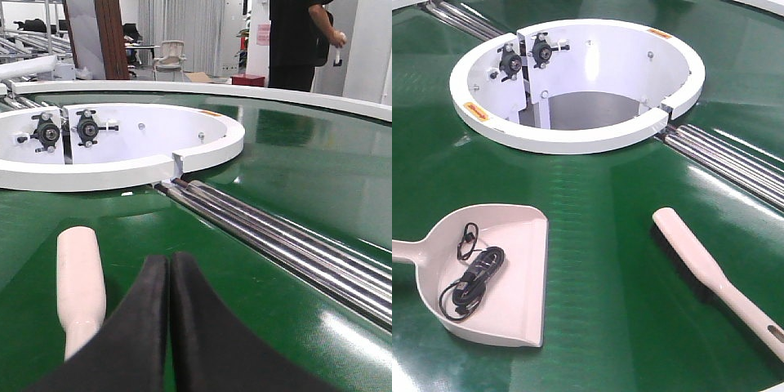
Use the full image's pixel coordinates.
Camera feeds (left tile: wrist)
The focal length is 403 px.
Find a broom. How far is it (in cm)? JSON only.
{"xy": [82, 283], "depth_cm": 32.2}
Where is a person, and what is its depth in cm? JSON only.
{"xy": [301, 41], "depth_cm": 287.9}
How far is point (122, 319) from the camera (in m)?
0.08
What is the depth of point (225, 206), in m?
0.61
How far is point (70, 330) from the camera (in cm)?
27.5
